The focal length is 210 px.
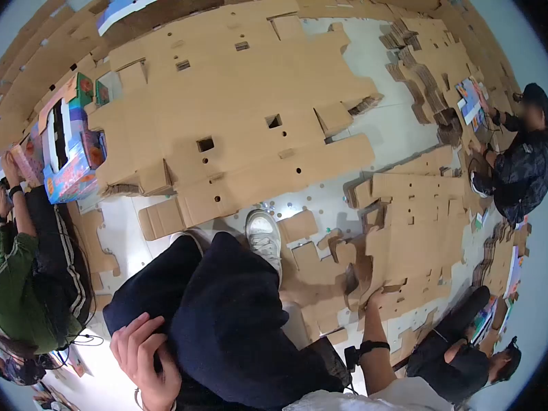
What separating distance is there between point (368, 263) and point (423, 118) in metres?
0.684

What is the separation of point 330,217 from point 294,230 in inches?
5.30

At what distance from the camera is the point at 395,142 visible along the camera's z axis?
73.1 centimetres

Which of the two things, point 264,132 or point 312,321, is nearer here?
point 264,132

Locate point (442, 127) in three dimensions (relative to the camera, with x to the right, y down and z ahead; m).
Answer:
(0.816, -0.364, 0.712)

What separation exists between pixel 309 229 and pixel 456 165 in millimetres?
867

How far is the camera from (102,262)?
604mm

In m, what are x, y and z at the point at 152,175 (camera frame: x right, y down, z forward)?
(-0.298, -0.073, 0.449)

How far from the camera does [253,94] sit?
0.487 meters

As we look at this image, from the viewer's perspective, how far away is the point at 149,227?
0.436 metres

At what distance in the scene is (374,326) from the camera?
456 millimetres

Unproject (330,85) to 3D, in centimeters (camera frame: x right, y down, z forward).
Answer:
(16.0, -32.9, 49.7)

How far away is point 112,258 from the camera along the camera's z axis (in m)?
0.609

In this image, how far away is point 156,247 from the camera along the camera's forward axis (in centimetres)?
64.1

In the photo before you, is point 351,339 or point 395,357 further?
point 395,357

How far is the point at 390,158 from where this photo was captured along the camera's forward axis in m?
0.724

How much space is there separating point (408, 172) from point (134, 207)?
1.008 metres

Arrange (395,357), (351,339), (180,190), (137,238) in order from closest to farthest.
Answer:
(180,190) → (137,238) → (351,339) → (395,357)

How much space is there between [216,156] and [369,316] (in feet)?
1.980

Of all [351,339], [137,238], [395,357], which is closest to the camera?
[137,238]

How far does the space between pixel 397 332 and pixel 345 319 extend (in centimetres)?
38.1

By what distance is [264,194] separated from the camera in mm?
483

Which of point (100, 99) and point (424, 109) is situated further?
point (424, 109)
